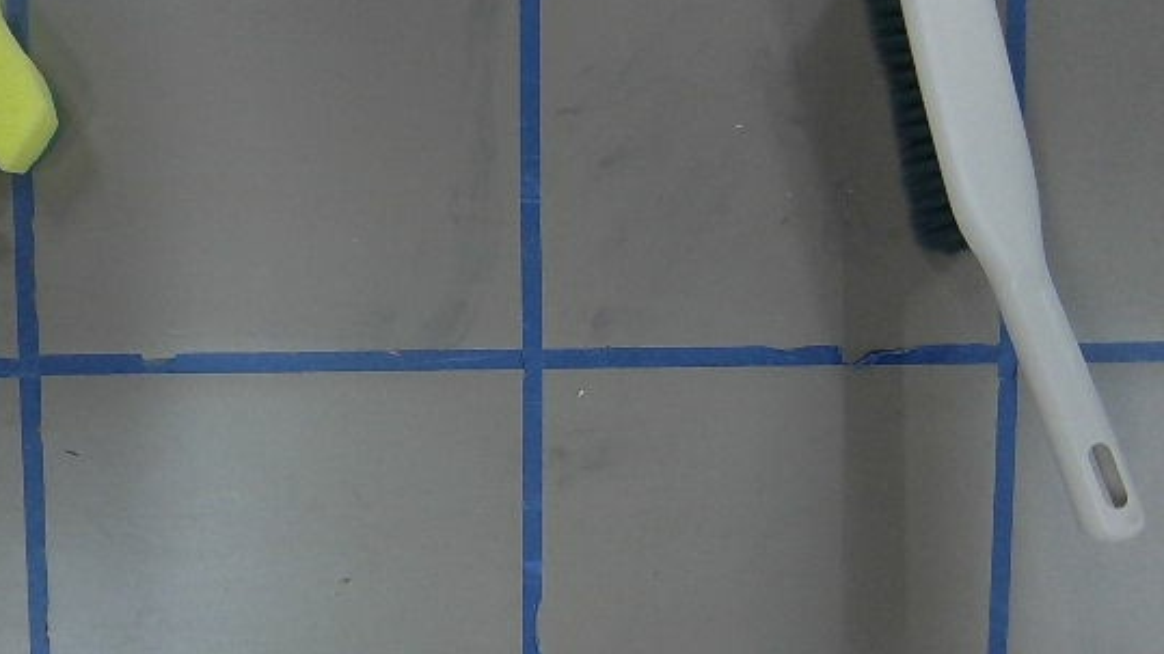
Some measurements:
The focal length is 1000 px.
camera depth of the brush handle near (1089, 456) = 42.1 cm
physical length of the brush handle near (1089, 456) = 12.0 cm
